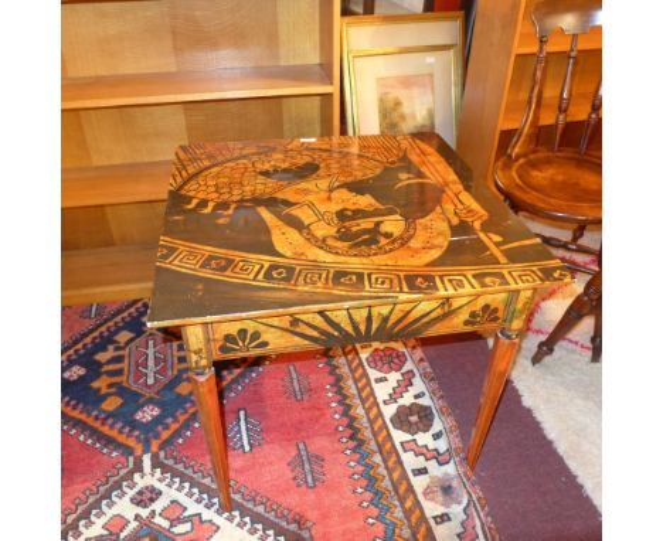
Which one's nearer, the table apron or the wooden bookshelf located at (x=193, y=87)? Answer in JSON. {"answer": "table apron"}
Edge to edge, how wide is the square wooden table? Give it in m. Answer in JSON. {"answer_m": 0.71}
